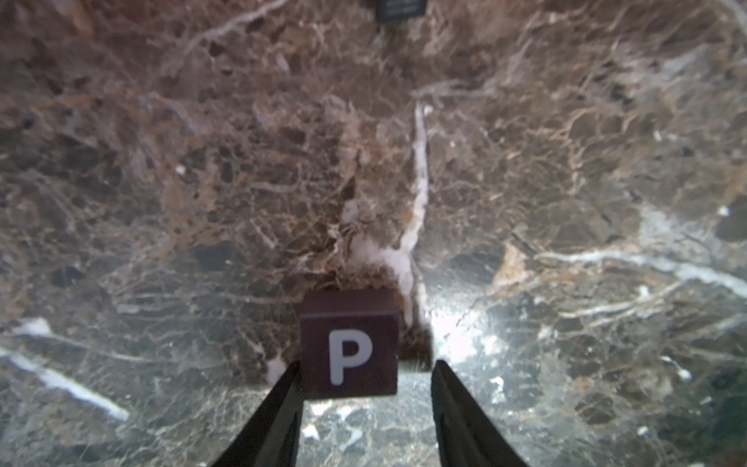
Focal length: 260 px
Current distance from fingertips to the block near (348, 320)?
roughly 3.2 cm

